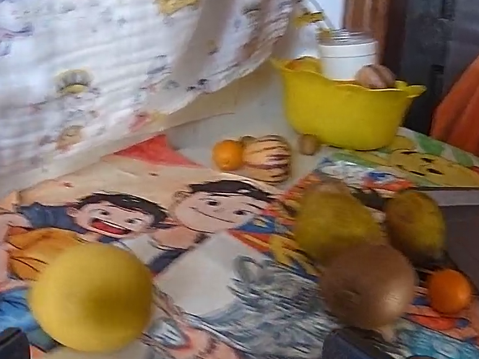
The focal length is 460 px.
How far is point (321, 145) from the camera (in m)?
0.599
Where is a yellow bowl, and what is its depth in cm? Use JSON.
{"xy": [342, 114], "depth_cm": 54.2}
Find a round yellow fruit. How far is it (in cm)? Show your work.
Pixel: (91, 298)
Endpoints: (29, 293), (151, 301)
Size in the image = sqrt((151 - 29)**2 + (301 - 293)**2) = 122 px
Actual size ~ 6.1 cm
Distance from the camera = focal length * actual size / size in the image = 460 * 6.1 / 122 = 23.0 cm
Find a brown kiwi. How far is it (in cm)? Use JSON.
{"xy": [369, 284], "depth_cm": 24.6}
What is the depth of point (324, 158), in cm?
53.5
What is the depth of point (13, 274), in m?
0.278
